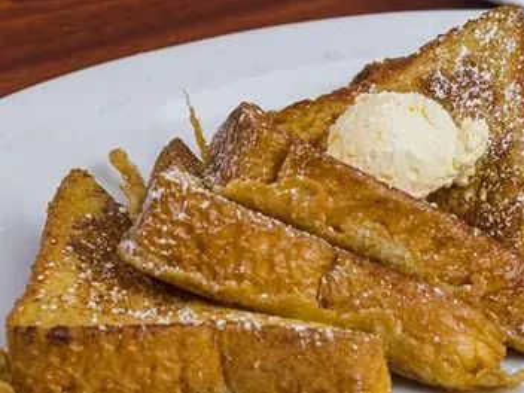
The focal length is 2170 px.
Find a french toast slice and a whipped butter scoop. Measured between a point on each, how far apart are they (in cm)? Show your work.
French toast slice: at (310, 282), depth ≈ 53.4 cm
Whipped butter scoop: at (408, 142), depth ≈ 57.8 cm
Gap across the image ≈ 4.2 cm
Depth gap = 57.8 − 53.4 = 4.4 cm
Total distance = √(gap across the image² + depth gap²) = √(4.2² + 4.4²) = 6.1 cm
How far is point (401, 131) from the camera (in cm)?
58.1
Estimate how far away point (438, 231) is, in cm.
54.8
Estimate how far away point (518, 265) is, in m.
0.55
